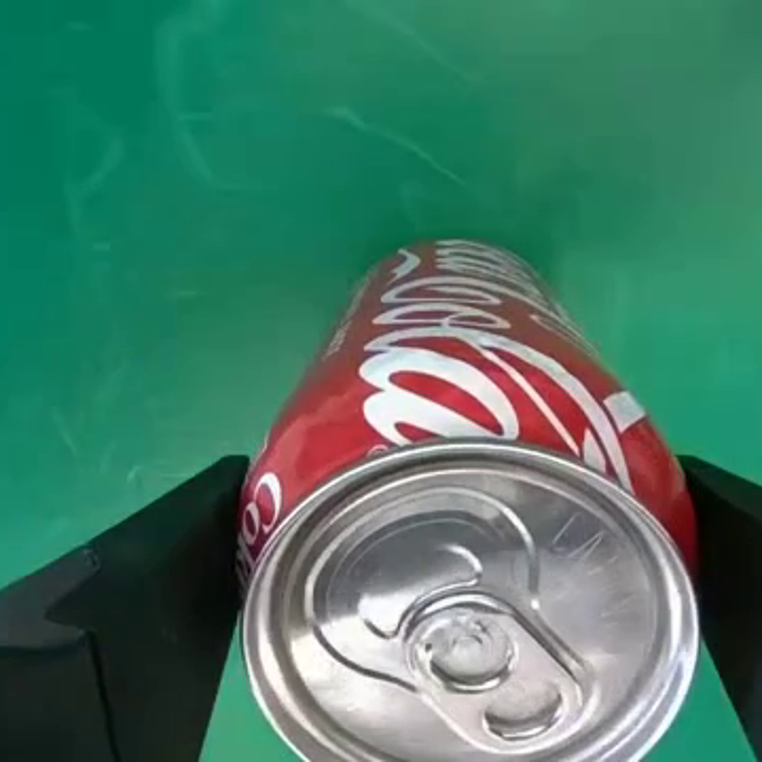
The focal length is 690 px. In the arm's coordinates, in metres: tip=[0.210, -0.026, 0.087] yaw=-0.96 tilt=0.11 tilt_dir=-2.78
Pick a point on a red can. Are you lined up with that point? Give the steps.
Red can: at (466, 528)
Going straight down, the gripper lands at: (479, 498)
Error right in the picture ≈ -0.004 m
Error up in the picture ≈ 0.014 m (measured parallel to the ground, though from here the point appears below the landing spot)
Picture right, in the arm's axes = (cos(yaw), sin(yaw)) = (cos(-0.96), sin(-0.96)) = (0.574, -0.819)
Picture up, in the arm's axes = (-sin(yaw), cos(yaw)) = (0.819, 0.574)
Move = error right · picture right + error up · picture up = -0.004 · (0.574, -0.819) + 0.014 · (0.819, 0.574) = (0.009, 0.011) m
Goal = tip + move = (0.210, -0.026) + (0.009, 0.011) = (0.219, -0.015) m
Length of the move = √(0.009² + 0.011²) = 0.014 m
Lined up (within 0.02 m)? 0.014 < 0.02, so yes
